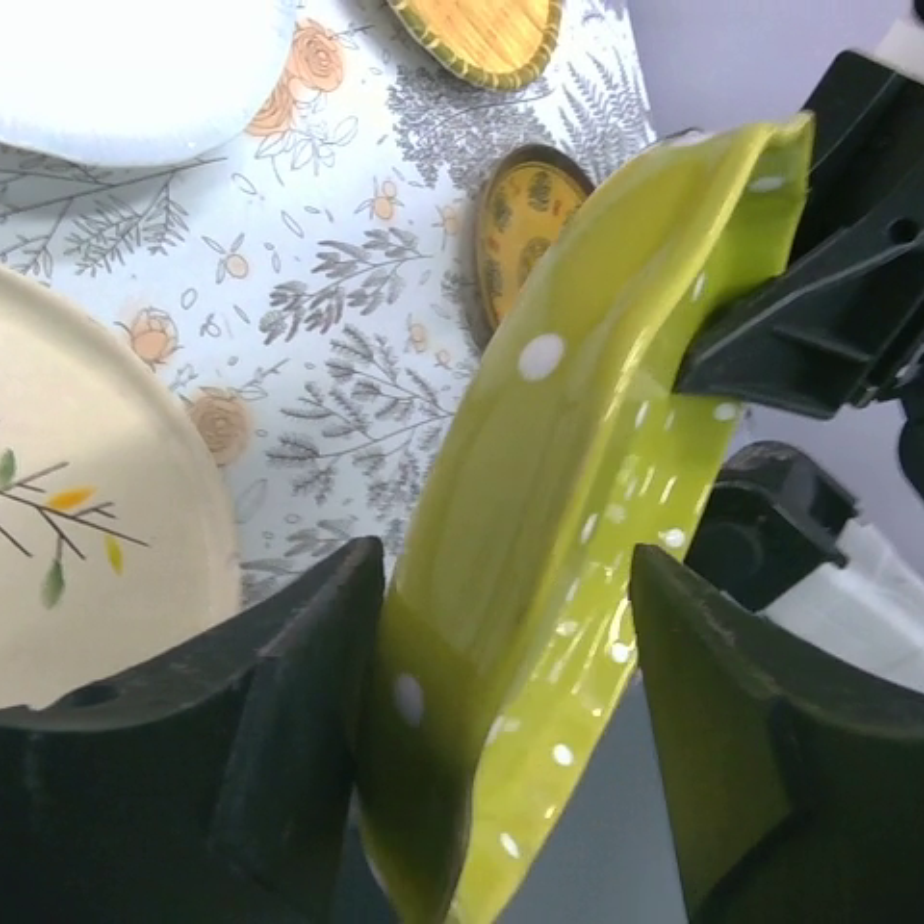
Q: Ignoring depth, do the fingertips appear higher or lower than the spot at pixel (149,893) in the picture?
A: higher
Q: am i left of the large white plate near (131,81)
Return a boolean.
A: false
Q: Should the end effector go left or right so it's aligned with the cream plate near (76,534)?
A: left
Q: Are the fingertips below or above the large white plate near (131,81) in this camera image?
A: below
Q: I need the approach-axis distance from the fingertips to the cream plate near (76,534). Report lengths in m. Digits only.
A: 0.051
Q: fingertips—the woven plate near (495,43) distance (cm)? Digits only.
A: 35.1
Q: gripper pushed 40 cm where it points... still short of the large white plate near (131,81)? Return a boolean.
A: false
